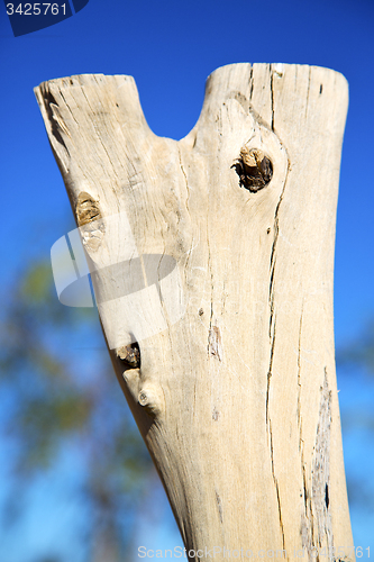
From where the picture was taken, the small hole in wood seen at (x=253, y=169) is about 33.9 cm away.
The wood knot seen at (x=90, y=220) sits 34.3 cm from the camera.
The distance between the lens and point (x=145, y=259) is 33.6 cm.
Between the wood knot seen at (x=90, y=220) and point (x=293, y=441), the distance is 17.3 cm.
